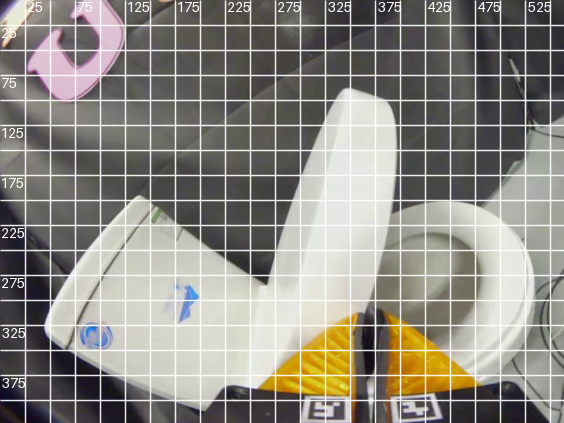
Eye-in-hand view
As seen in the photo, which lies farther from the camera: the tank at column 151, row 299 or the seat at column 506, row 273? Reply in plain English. The more distant is the tank.
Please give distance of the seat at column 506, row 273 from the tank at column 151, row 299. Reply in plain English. It comes to 44.9 cm.
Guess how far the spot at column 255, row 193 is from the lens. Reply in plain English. I'd say 71.1 cm.
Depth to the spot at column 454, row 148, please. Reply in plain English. It's roughly 69.7 cm from the lens.
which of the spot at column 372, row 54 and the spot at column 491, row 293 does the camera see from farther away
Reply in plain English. The spot at column 372, row 54 sits farther back.
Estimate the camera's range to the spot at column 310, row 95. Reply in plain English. Approximately 62.8 cm.
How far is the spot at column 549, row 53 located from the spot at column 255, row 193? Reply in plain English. Close to 114.0 cm.
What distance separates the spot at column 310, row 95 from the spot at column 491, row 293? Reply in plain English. approx 59.2 cm
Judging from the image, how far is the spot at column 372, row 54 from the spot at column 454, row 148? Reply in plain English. Straight line: 38.4 cm.
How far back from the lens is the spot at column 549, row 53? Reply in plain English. Depth: 54.0 cm.
